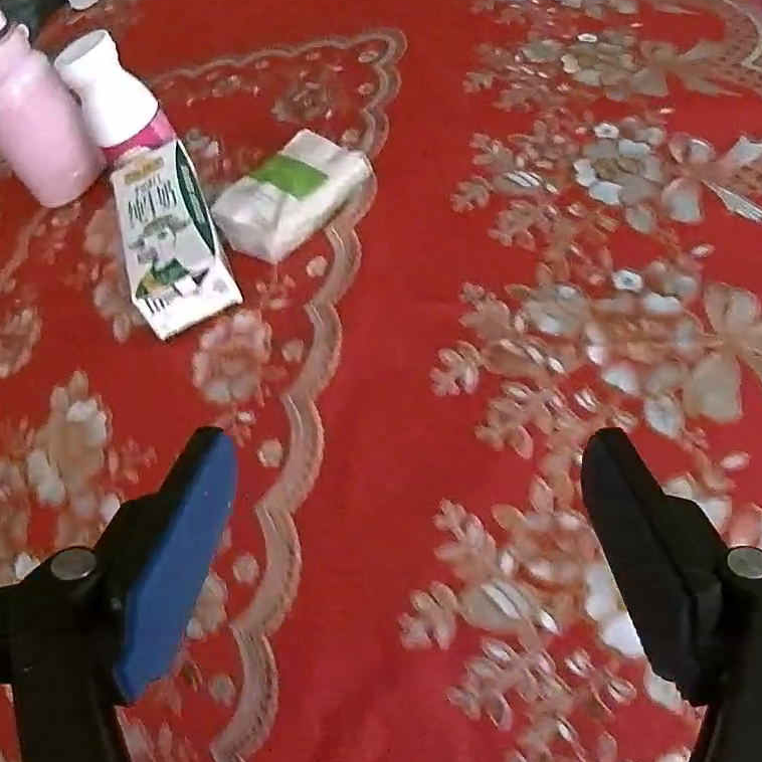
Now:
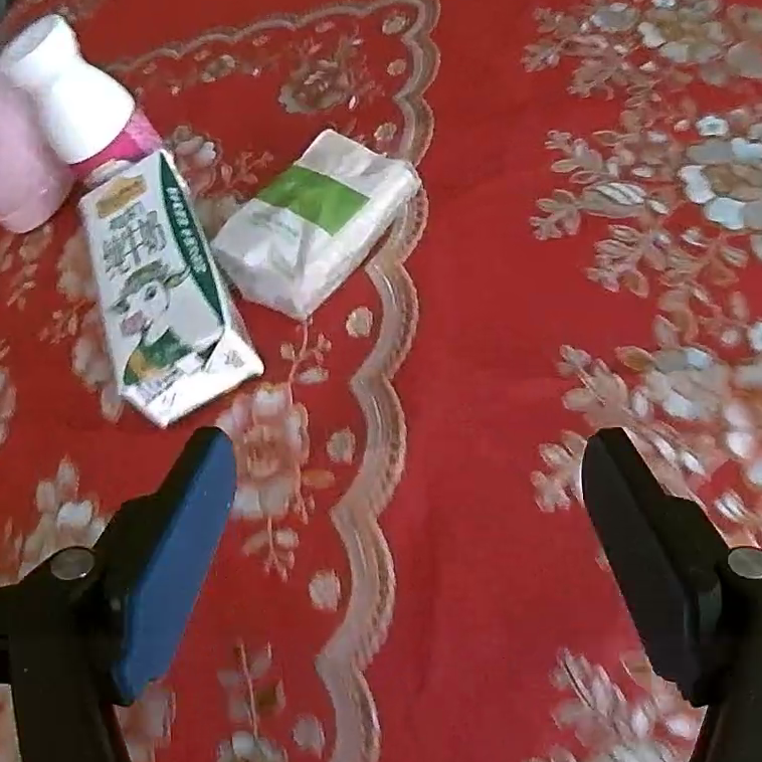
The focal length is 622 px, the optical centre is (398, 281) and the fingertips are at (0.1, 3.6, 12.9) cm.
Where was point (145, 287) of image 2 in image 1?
[158, 231]
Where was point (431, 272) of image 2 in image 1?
[373, 231]
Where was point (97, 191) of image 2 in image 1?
[124, 168]
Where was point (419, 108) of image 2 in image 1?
[379, 118]
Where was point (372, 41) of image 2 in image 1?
[349, 68]
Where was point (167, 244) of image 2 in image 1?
[177, 203]
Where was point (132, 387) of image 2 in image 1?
[141, 300]
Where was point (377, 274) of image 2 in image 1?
[332, 234]
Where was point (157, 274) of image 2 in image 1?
[168, 223]
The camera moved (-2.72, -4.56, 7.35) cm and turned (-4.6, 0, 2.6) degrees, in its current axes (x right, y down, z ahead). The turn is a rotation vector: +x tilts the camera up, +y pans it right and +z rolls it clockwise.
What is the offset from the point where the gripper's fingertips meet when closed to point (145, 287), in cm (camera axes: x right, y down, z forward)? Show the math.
In image 1: (158, 231)
Lens distortion: small
Without the rotation = (158, 231) rotated by (4.6, 0, -2.6) degrees = (153, 191)
Disparity in y = 191 − 287 = -96 px
Pixels from centre = 191 − 281 = -90 px
Depth = (focal length × move down − pixels from centre × move ahead) ÷ disparity = (622 × (-4.56) − (-90) × 7.35) ÷ (-96) = (-2836.32 − (-661.5)) ÷ (-96) = -2174.82 ÷ (-96) = 22.7 cm
Right of the camera ≈ -9.8 cm
Down from the camera ≈ 0.2 cm
From the fingertips = (right, down, depth) − fingertips = (-9.8, 0.2, 22.7) − (0.1, 3.6, 12.9) = (-9.9, -3.4, 9.8) cm
Would the fingertips close on that exact spot? no
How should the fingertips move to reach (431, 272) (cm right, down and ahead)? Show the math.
In image 1: (373, 231)
Lens distortion: small
Without the rotation = (373, 231) rotated by (4.6, 0, -2.6) degrees = (369, 182)
Disparity in y = 182 − 272 = -90 px
Pixels from centre = 182 − 281 = -99 px
Depth = (focal length × move down − pixels from centre × move ahead) ÷ disparity = (622 × (-4.56) − (-99) × 7.35) ÷ (-90) = (-2836.32 − (-727.65)) ÷ (-90) = -2108.67 ÷ (-90) = 23.4 cm
Right of the camera = (x − centre x) × depth ÷ focal length = (431 − 398) × 23.4 ÷ 622 = 1.2 cm
Down from the camera = (y − centre y) × depth ÷ focal length = (272 − 281) × 23.4 ÷ 622 = -0.3 cm
From the fingertips = (right, down, depth) − fingertips = (1.2, -0.3, 23.4) − (0.1, 3.6, 12.9) = (1.1, -3.9, 10.5) cm
Would the fingertips close on that exact spot? no
